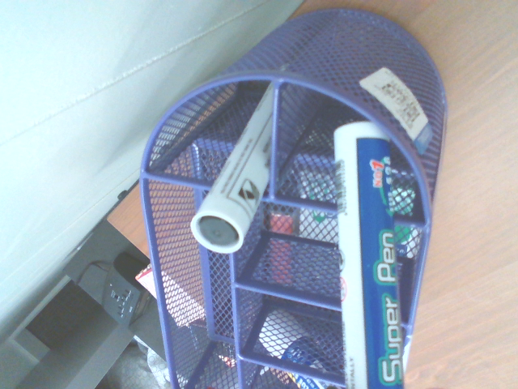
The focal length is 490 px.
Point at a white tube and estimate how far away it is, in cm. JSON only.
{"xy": [239, 175], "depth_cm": 15.7}
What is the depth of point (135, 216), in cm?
35.0
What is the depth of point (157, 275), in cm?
21.9
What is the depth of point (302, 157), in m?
0.20
